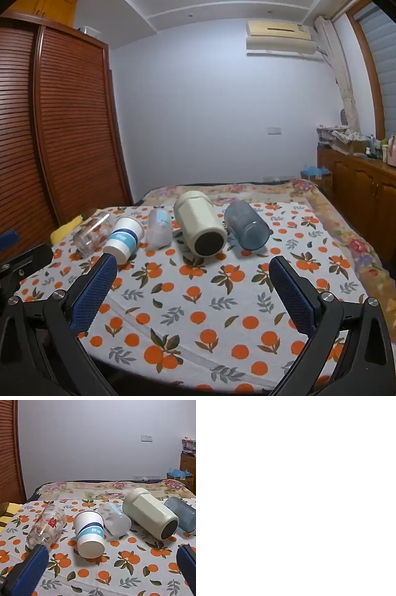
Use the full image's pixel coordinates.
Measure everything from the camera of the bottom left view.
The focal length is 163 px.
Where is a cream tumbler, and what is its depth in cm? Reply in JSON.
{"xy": [150, 517], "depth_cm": 35.5}
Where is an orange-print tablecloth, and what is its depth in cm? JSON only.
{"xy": [115, 589], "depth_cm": 24.0}
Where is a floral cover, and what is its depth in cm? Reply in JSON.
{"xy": [115, 487], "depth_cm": 149.6}
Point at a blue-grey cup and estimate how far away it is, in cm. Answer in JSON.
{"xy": [182, 514], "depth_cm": 38.7}
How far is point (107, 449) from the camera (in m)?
2.23
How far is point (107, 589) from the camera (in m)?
0.24
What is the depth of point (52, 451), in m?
2.13
